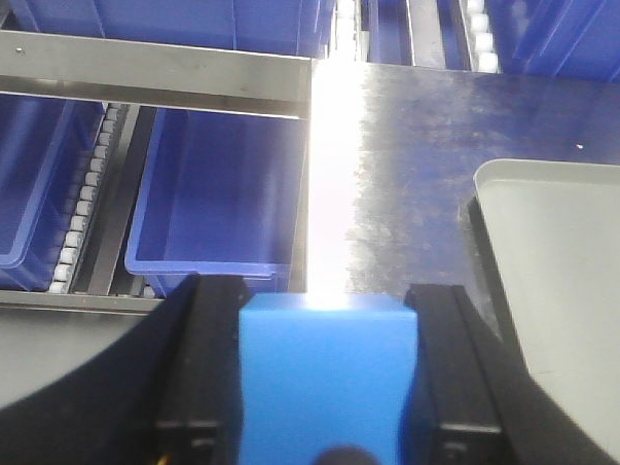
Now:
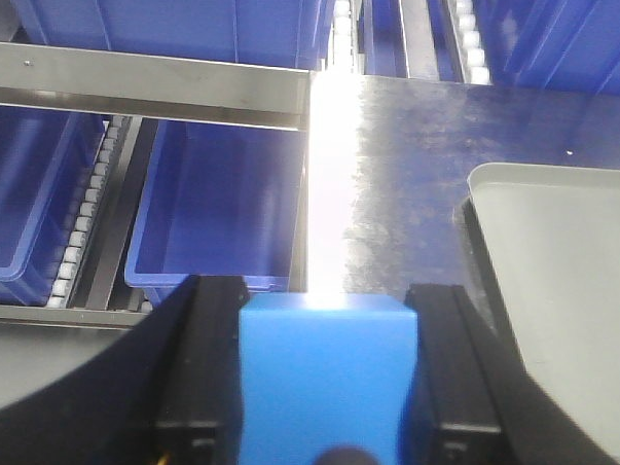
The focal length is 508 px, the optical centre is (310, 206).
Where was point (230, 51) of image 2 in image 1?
[229, 38]
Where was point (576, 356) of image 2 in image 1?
[583, 365]
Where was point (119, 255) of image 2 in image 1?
[120, 242]
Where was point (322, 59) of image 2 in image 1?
[324, 45]
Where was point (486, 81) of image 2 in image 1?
[495, 69]
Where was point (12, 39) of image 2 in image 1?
[3, 26]
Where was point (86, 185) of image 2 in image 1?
[86, 169]
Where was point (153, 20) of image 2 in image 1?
[148, 5]
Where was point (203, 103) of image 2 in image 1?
[201, 91]
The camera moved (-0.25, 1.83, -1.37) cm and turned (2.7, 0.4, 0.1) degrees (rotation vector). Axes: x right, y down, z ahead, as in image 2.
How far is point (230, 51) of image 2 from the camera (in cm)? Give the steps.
In image 1: (229, 38)
Lens distortion: small
Without the rotation = (229, 38) rotated by (-2.7, -0.4, -0.1) degrees = (226, 64)
Disparity in y = 64 - 51 = 13 px
Pixels from centre = 64 - 206 = -142 px
Depth = (focal length * move down - pixels from centre * move ahead) / disparity = (508 * 1.83 - (-142) * (-1.37)) / 13 = (929.64 - 194.54) / 13 = 735.1 / 13 = 56.5 cm
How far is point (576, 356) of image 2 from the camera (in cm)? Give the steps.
In image 1: (583, 365)
Lens distortion: small
Without the rotation = (583, 365) rotated by (-2.7, -0.4, -0.1) degrees = (583, 391)
Disparity in y = 391 - 356 = 35 px
Pixels from centre = 391 - 206 = 185 px
Depth = (focal length * move down - pixels from centre * move ahead) / disparity = (508 * 1.83 - 185 * (-1.37)) / 35 = (929.64 - (-253.45)) / 35 = 1183.09 / 35 = 33.8 cm
